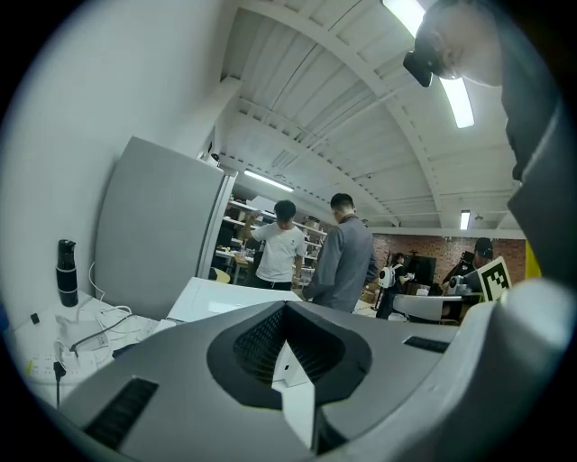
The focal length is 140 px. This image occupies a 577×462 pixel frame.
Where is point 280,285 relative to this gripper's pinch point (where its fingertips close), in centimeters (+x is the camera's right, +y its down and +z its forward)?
(-7.9, 51.5, 125.0)

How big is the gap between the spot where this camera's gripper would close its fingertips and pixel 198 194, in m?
0.62

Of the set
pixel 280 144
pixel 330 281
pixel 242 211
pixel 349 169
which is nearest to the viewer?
pixel 330 281

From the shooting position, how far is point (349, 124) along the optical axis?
140.1cm

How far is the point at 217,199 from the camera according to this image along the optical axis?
0.58 metres

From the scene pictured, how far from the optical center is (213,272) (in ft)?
4.04

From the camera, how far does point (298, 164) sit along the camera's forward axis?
103.80 inches

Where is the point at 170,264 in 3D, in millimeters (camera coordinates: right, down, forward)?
(-506, 146, 476)

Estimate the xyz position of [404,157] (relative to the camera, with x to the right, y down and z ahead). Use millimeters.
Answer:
(1742, -1103, 1515)

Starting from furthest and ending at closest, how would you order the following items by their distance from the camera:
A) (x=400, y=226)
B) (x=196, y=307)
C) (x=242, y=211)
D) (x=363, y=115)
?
1. (x=400, y=226)
2. (x=242, y=211)
3. (x=363, y=115)
4. (x=196, y=307)

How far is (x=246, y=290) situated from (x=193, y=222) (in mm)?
369

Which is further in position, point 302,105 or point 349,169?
point 349,169

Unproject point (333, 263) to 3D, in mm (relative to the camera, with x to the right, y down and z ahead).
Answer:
(250, 175, 716)

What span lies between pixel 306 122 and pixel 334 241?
1.78m

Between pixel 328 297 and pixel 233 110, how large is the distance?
7.764ft

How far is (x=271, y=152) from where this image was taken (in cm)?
247.5

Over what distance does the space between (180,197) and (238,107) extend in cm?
196.0

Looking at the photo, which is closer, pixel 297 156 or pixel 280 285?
pixel 280 285

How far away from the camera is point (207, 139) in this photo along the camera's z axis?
103.8 centimetres

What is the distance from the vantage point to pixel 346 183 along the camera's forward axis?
8.506 ft

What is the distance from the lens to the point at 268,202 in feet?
13.81

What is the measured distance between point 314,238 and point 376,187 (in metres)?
2.49

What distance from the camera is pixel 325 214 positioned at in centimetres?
466.2

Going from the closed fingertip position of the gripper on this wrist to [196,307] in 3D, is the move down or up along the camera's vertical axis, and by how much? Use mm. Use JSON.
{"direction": "down", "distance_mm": 139}

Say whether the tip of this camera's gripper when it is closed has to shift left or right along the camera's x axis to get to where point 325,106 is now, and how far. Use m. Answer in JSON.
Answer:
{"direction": "right", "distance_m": 0.452}

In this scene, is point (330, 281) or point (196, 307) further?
point (330, 281)

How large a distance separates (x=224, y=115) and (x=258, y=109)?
24.70 inches
